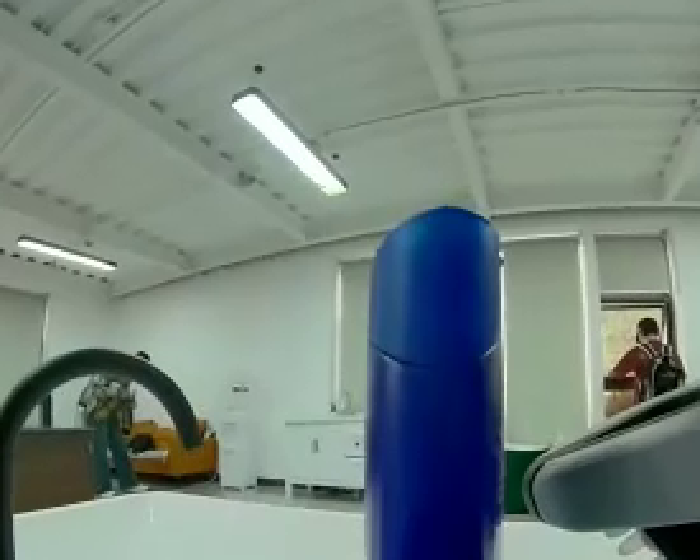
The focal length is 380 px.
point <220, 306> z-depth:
4.81 m
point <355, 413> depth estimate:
3.61 m
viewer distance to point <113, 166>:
3.31 m
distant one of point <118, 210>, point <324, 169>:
point <118, 210>
